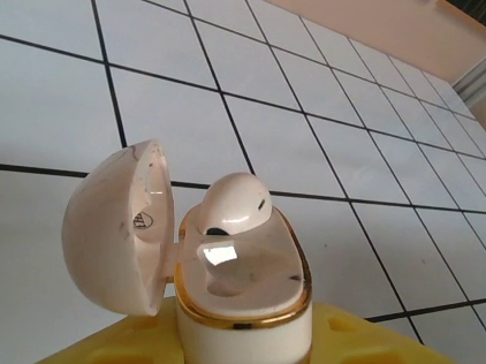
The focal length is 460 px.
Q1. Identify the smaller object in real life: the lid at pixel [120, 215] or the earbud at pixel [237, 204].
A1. earbud

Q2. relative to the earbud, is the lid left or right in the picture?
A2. left

